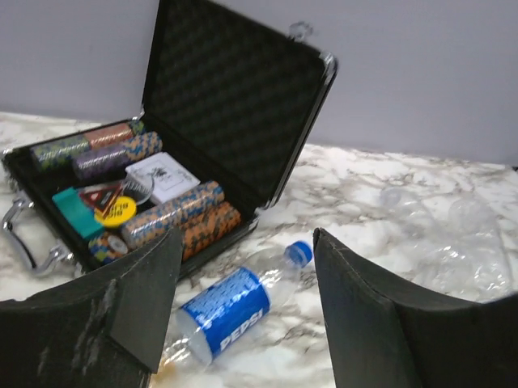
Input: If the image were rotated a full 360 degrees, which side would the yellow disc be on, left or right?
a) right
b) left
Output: b)
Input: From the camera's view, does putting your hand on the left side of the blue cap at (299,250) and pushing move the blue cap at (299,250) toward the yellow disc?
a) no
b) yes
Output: a)
